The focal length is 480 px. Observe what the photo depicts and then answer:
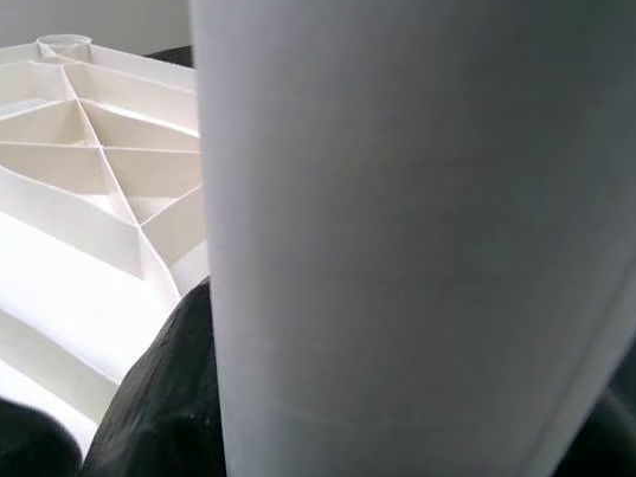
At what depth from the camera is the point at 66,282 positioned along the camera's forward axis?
20.1 centimetres

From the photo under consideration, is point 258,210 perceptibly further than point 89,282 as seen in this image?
No

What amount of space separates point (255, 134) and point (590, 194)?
0.112 feet

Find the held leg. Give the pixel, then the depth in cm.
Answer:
(397,211), 4.8 cm

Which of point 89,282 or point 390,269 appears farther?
point 89,282

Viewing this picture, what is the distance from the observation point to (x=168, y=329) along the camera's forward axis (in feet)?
0.228

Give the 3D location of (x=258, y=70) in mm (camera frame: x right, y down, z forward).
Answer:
(-6, -17, 47)

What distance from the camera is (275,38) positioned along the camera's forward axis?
0.045m

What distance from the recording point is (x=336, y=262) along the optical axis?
51 millimetres

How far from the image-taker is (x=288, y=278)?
54mm

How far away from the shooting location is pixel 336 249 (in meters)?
0.050

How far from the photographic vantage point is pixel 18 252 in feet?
0.704

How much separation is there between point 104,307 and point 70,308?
0.042 ft

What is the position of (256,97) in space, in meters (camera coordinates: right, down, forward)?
(-0.006, -0.015, 0.049)

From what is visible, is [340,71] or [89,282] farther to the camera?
[89,282]

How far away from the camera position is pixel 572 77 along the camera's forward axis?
1.65 inches
